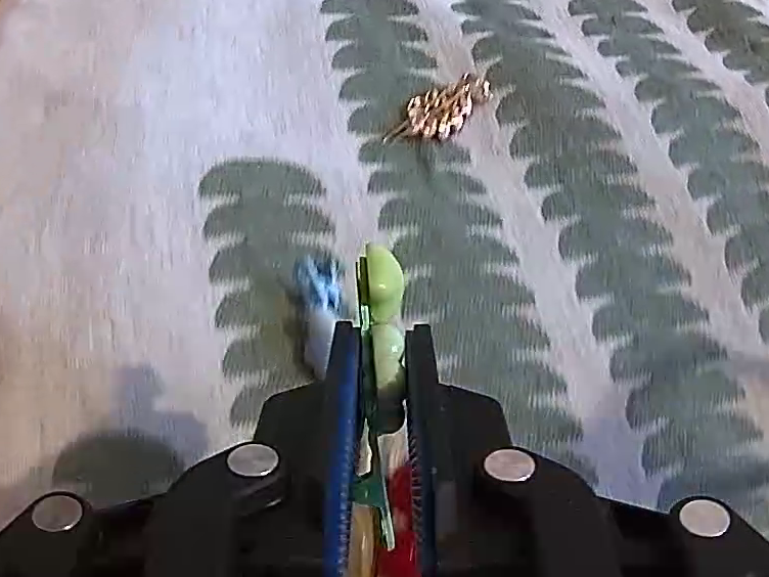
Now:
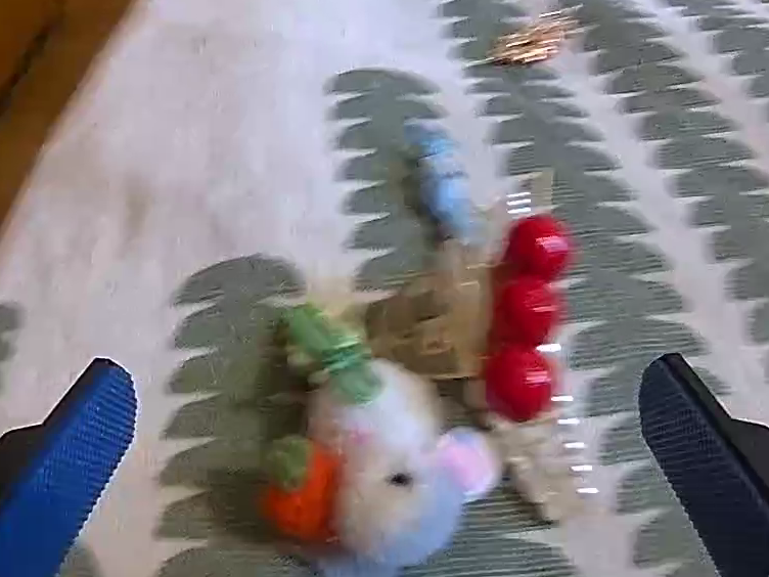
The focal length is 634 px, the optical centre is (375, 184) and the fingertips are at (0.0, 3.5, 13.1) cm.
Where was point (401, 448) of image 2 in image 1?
out of view
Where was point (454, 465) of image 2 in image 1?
out of view
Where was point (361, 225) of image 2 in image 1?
[241, 391]
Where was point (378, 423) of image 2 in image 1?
out of view
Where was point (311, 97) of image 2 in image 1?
[179, 204]
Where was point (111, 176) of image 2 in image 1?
out of view
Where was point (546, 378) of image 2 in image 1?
out of view
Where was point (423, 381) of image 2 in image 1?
out of view
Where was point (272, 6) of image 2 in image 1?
[137, 56]
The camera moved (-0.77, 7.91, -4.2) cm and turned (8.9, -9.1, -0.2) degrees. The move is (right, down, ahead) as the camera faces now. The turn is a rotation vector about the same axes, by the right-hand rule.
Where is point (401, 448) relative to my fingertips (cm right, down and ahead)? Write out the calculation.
In image 1: out of view, so can't triangulate
Estimated depth ≈ 13.8 cm
Right of the camera ≈ 0.6 cm
Down from the camera ≈ 6.1 cm
From the fingertips = (right, down, depth) - fingertips = (0.6, 6.1, 13.8) - (0.0, 3.5, 13.1) = (0.6, 2.6, 0.7) cm
Between the fingers? no
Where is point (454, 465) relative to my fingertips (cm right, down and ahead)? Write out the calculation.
In image 1: out of view, so can't triangulate
Estimated depth ≈ 14.1 cm
Right of the camera ≈ 1.9 cm
Down from the camera ≈ 6.8 cm
From the fingertips = (right, down, depth) - fingertips = (1.9, 6.8, 14.1) - (0.0, 3.5, 13.1) = (1.9, 3.3, 1.0) cm
Between the fingers? no
